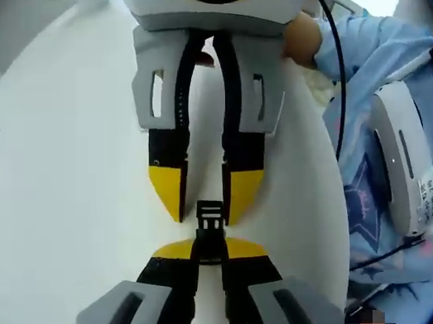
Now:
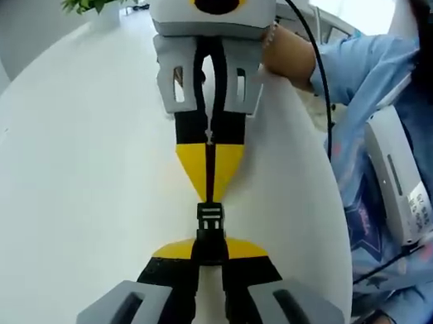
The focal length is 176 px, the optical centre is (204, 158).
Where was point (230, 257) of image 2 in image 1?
on the gripper
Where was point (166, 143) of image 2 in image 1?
hidden
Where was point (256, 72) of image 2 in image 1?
moved
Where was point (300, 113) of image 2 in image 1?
[300, 87]
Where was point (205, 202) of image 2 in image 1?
moved
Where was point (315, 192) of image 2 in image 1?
[315, 170]
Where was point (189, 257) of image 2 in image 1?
on the gripper
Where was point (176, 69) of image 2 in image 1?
moved
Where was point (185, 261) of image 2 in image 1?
on the gripper
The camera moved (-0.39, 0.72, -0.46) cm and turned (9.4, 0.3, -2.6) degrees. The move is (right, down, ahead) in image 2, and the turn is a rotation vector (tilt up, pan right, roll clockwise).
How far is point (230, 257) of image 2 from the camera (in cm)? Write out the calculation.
In image 1: it moves with the camera, so can't triangulate
Estimated depth: about 8.0 cm
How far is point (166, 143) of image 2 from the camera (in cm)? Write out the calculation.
In image 1: hidden, so can't triangulate
Estimated depth: about 17.5 cm
